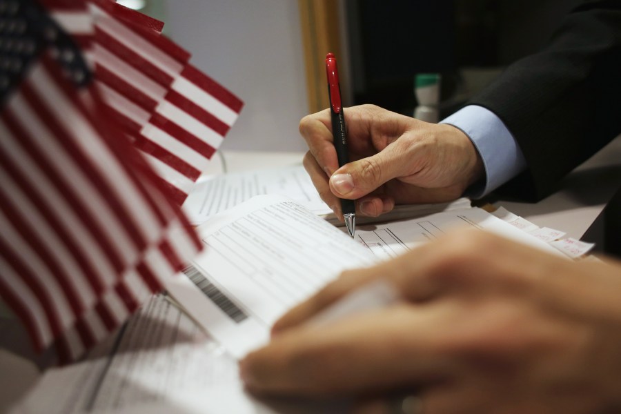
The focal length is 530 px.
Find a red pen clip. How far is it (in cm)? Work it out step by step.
Location: (333, 83)
Edges: (329, 53), (337, 113)
Size in the image = sqrt((337 - 329)^2 + (113 - 53)^2) = 61 px
Physical size ≈ 4.5 cm
Depth = focal length * physical size / size in the image = 530 * 4.5 / 61 = 39.1 cm
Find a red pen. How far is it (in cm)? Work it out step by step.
Location: (339, 134)
Edges: (330, 53), (352, 237)
Size in the image = sqrt((352 - 330)^2 + (237 - 53)^2) = 185 px
Physical size ≈ 13.8 cm
Depth = focal length * physical size / size in the image = 530 * 13.8 / 185 = 39.5 cm
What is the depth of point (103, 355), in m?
0.256
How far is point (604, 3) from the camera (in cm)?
45.8
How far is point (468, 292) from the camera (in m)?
0.206
